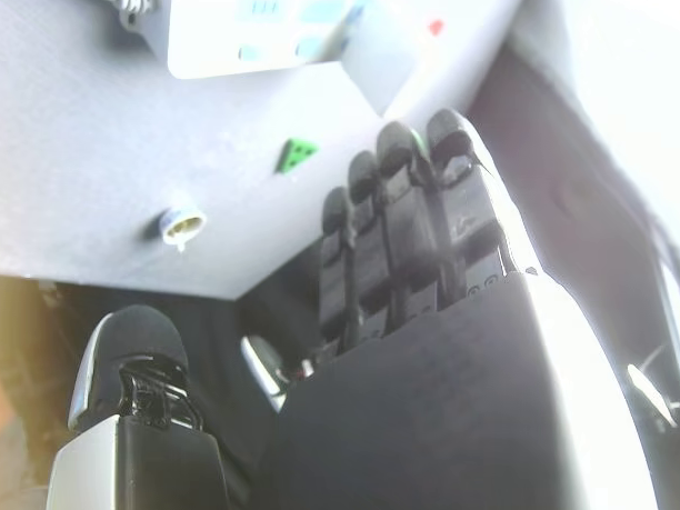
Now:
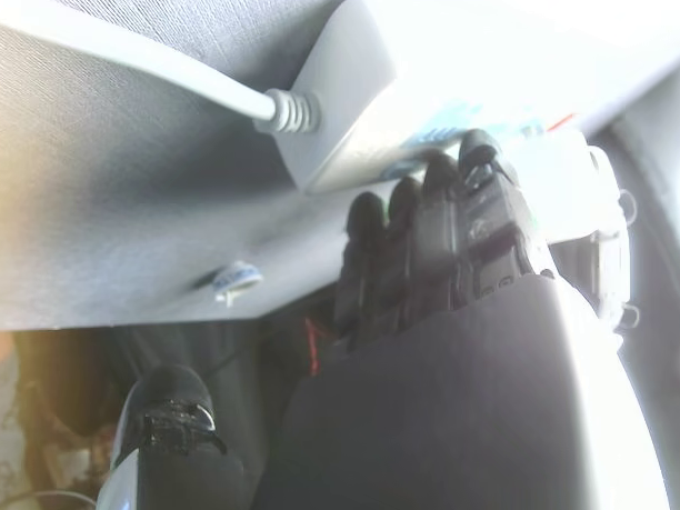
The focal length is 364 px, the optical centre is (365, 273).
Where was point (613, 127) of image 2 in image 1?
[509, 45]
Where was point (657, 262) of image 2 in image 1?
[578, 159]
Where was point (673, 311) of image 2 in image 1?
[602, 199]
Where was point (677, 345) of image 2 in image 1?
[611, 228]
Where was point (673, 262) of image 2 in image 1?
[592, 155]
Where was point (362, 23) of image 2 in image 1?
out of view
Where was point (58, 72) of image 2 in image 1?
out of view
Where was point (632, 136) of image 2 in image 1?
[526, 48]
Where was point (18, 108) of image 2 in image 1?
out of view
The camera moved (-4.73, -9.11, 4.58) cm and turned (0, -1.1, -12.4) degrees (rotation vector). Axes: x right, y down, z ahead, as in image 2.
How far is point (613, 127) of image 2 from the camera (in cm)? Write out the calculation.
Match in image 1: (509, 45)
Lens distortion: small
Corrected for the turn = (509, 45) rotated by (0, 1.1, 12.4) degrees = (563, 80)
Parallax in x = 563 - 613 = -50 px
Pixels from centre = 563 - 365 = 198 px
Depth = (focal length * move right - pixels from centre * move ahead) / parallax = (364 * (-4.73) - 198 * 4.58) / (-50) = (-1721.72 - 906.84) / (-50) = -2628.56 / (-50) = 52.6 cm
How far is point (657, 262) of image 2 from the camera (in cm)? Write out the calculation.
Match in image 1: (578, 159)
Lens distortion: small
Corrected for the turn = (578, 159) rotated by (0, 1.1, 12.4) degrees = (607, 207)
Parallax in y = 207 - 262 = -55 px
Pixels from centre = 207 - 273 = -66 px
Depth = (focal length * move down - pixels from centre * move ahead) / parallax = (364 * (-9.11) - (-66) * 4.58) / (-55) = (-3316.04 - (-302.28)) / (-55) = -3013.76 / (-55) = 54.8 cm
